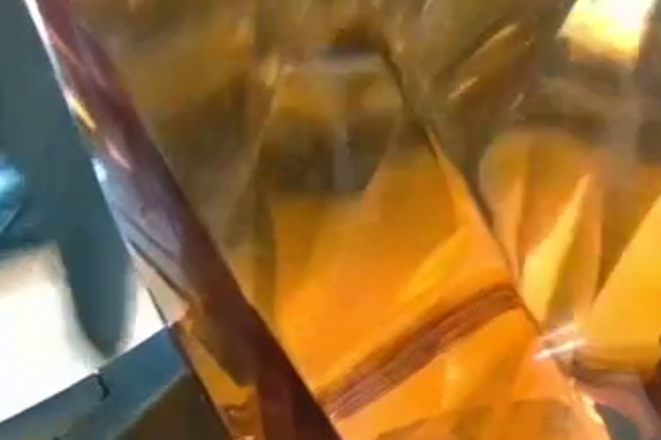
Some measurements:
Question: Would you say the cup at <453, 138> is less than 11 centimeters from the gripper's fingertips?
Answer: Yes.

